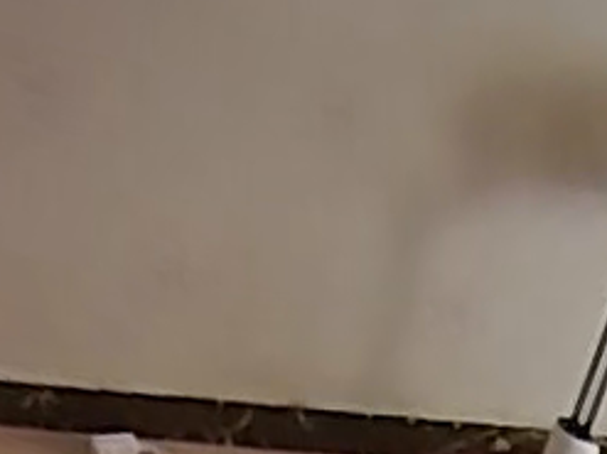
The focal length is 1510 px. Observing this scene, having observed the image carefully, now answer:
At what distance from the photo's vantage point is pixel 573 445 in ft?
5.865

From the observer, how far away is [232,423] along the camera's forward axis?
1937mm

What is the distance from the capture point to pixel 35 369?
1870 millimetres

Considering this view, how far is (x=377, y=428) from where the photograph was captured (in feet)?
6.450

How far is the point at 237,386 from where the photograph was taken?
1911 millimetres

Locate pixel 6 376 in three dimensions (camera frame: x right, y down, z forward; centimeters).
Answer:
(-37.5, 18.9, 188.0)

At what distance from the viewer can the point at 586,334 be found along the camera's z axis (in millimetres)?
1810

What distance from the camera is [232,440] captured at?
1.947m

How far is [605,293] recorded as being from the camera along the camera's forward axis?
172.6 cm

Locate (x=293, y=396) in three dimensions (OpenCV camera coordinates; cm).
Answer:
(-1.3, 21.8, 193.4)

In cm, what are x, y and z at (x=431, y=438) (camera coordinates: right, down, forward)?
(16.6, 27.6, 196.6)

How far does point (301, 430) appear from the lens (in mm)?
1954
